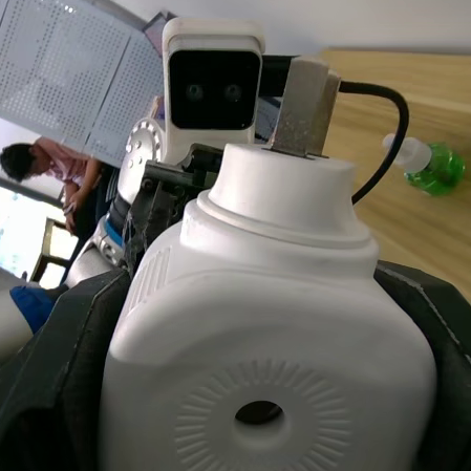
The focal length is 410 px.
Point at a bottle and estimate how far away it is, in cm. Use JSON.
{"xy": [433, 168], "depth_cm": 35.9}
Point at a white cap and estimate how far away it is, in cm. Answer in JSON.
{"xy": [414, 154], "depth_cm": 35.2}
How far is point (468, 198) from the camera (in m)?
0.35
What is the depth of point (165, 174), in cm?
19.1
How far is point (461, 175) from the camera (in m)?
0.36
